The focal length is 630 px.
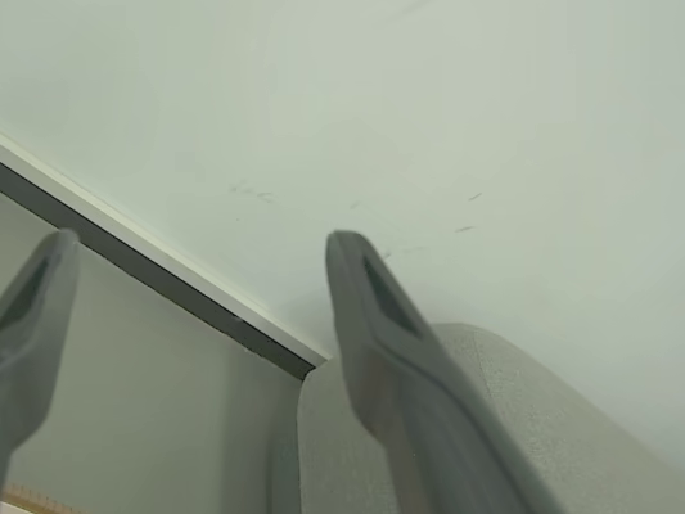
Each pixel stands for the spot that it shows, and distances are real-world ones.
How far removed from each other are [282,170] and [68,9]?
0.279 meters

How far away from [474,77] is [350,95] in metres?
0.122

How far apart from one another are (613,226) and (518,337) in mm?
205

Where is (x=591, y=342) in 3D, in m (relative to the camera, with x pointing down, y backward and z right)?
(0.117, -0.964, 0.339)

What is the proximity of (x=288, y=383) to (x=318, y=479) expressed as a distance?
0.853 feet

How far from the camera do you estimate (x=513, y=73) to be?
2.163ft

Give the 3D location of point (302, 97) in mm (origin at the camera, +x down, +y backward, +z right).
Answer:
(-164, -638, -39)

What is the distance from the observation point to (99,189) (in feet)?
2.210

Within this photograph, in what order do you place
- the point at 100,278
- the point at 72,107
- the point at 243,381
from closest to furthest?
the point at 72,107, the point at 100,278, the point at 243,381

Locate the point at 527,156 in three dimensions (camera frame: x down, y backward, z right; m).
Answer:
(-0.111, -0.730, 0.196)

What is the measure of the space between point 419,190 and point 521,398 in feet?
0.796

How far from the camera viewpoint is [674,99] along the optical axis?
0.708 metres

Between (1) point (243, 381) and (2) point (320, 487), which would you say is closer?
(2) point (320, 487)

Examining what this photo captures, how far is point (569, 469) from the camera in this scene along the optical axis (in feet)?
2.025

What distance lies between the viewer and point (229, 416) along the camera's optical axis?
0.788m

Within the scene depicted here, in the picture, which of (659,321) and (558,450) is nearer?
(558,450)

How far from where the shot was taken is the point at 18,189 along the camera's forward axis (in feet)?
2.138

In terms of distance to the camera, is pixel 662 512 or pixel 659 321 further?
pixel 659 321

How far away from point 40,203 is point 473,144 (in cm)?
48.7

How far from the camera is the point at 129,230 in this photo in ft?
2.316

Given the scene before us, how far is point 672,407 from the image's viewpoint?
1100 millimetres

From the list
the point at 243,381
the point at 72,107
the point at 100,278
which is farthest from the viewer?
the point at 243,381

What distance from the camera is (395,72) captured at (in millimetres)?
636
